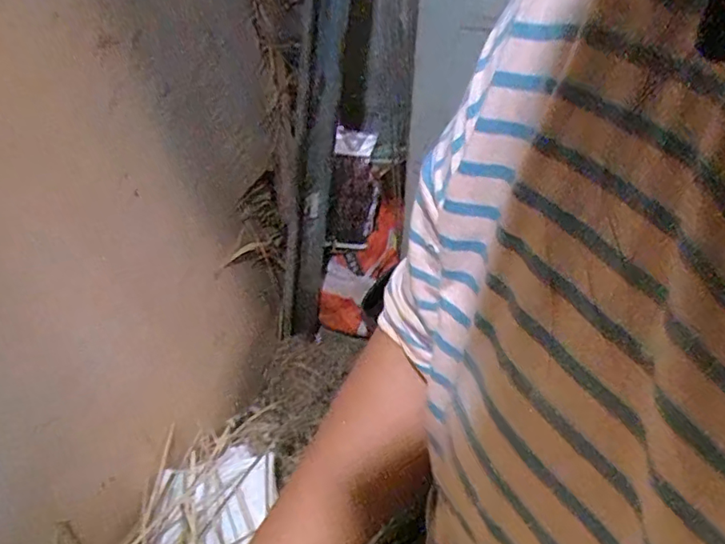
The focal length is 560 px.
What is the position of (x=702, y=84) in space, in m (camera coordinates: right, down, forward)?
(0.110, -0.061, 0.179)

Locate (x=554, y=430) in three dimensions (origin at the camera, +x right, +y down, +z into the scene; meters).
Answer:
(0.072, 0.060, 0.209)

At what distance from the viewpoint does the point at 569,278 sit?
0.680 ft

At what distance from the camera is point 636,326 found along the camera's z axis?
0.188m

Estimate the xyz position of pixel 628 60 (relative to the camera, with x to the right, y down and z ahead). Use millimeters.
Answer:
(95, -75, 197)

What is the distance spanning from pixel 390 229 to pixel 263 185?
1.323 ft

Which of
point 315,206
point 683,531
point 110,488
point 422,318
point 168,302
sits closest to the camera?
point 683,531

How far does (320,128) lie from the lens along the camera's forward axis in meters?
1.321

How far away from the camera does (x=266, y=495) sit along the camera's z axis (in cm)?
95.6

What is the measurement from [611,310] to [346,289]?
4.297 feet

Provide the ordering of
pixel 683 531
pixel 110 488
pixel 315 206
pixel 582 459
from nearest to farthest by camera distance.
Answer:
pixel 683 531 → pixel 582 459 → pixel 110 488 → pixel 315 206

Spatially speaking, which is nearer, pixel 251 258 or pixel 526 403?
pixel 526 403

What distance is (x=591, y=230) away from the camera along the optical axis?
0.205 meters

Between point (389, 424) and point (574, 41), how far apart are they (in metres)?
0.251

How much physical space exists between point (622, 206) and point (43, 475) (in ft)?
2.657

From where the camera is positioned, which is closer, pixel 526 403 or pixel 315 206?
pixel 526 403

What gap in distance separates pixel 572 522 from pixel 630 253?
99 millimetres

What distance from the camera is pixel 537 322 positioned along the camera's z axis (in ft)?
0.711

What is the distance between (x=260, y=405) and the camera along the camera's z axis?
4.053ft

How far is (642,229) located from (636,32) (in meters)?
0.070

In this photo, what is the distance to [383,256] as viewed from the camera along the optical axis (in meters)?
1.538

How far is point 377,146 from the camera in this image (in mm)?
1618

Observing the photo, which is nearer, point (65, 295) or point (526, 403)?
point (526, 403)
